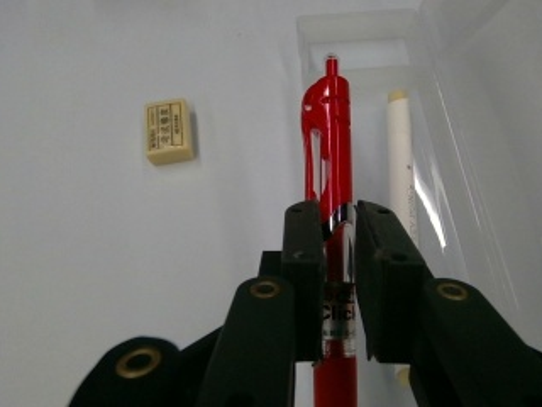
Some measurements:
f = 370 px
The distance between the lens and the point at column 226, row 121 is 21.3 centimeters.
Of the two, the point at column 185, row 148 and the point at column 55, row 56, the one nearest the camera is the point at column 185, row 148.
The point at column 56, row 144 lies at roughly 21.5 centimeters from the camera.
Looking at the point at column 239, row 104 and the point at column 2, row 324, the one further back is the point at column 239, row 104.
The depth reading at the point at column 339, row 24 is 22.9 centimeters.
